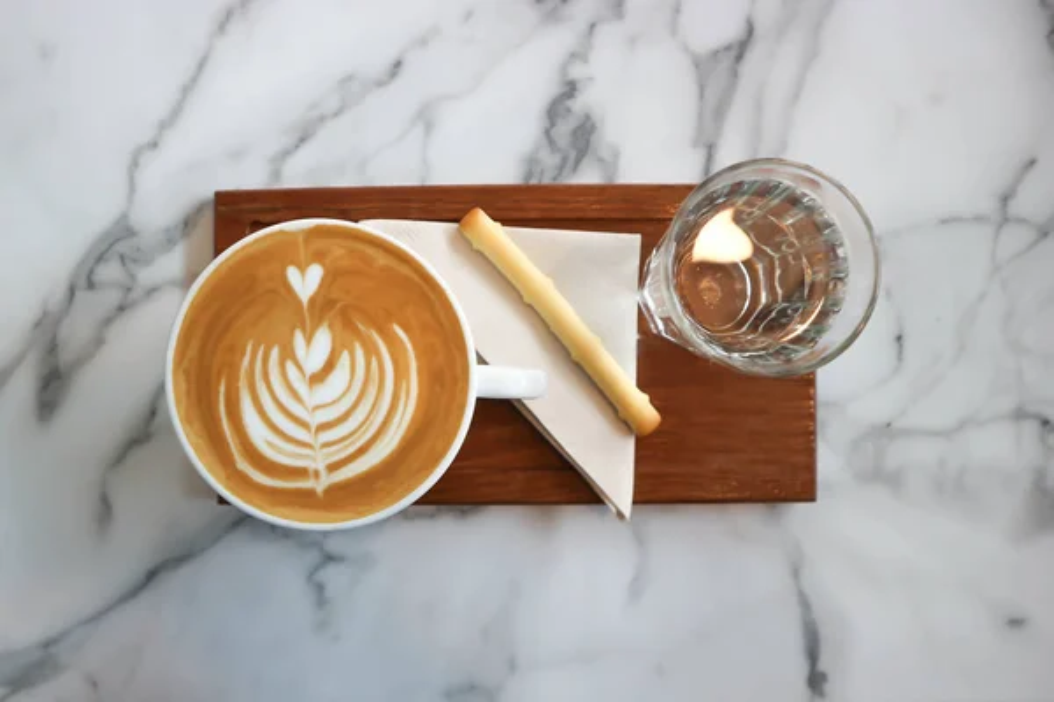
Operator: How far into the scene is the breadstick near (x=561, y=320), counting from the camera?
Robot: 21.0 inches.
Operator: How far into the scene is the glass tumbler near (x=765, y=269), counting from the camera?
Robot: 21.9 inches.
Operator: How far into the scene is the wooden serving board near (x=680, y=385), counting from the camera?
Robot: 21.7 inches.
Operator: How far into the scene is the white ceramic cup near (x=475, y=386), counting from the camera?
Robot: 18.9 inches.
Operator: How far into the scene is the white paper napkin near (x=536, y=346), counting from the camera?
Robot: 21.2 inches.
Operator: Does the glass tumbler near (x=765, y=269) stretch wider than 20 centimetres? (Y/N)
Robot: N.
